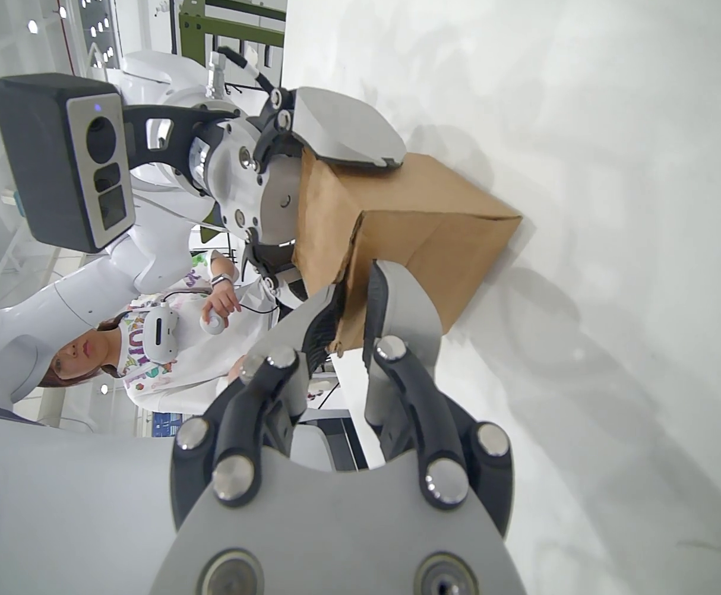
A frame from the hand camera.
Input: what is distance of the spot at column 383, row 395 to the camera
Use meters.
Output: Its depth is about 0.084 m.
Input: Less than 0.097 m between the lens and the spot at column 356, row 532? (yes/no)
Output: Yes
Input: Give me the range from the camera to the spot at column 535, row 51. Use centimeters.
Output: Maybe 10.4 cm.
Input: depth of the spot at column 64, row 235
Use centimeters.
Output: The spot at column 64, row 235 sits about 10.7 cm away.
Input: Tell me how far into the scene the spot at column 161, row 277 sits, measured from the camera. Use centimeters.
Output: It's about 42.4 cm away.
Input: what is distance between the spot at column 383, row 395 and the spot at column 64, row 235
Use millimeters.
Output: About 144 mm apart.
